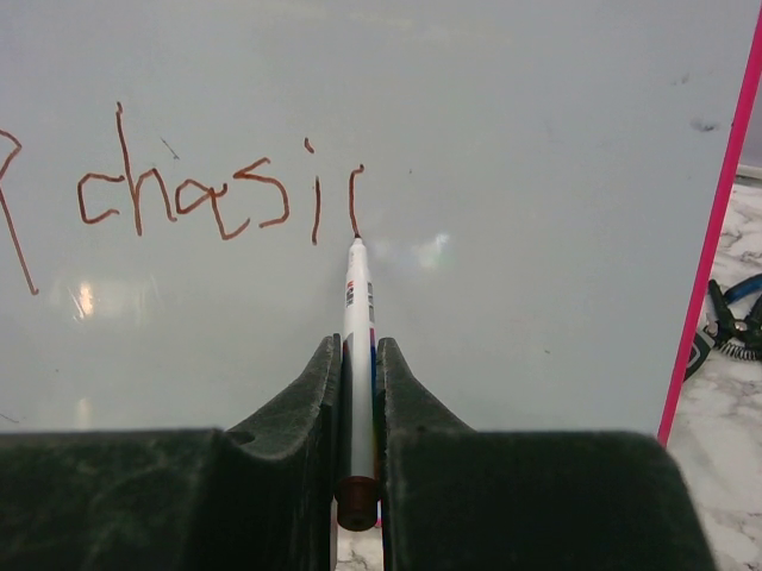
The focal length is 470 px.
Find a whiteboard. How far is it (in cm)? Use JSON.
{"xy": [538, 142], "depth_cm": 18.5}
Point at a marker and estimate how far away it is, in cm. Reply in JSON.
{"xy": [358, 484], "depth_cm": 9.2}
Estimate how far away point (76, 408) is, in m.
0.264
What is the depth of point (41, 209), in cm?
21.4
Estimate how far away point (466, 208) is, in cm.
20.0
